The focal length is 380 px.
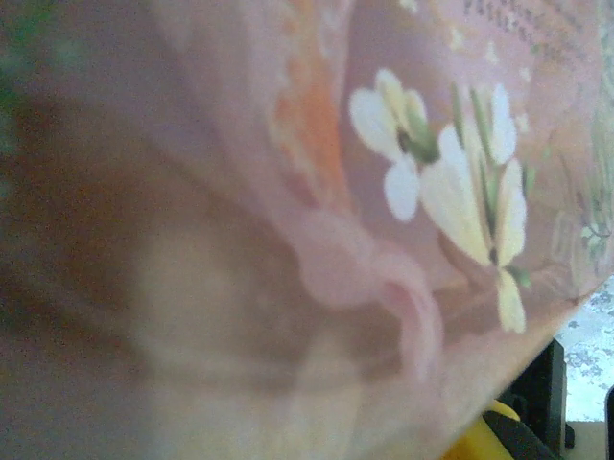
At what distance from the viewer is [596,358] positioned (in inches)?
22.09

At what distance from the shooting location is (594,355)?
562 millimetres
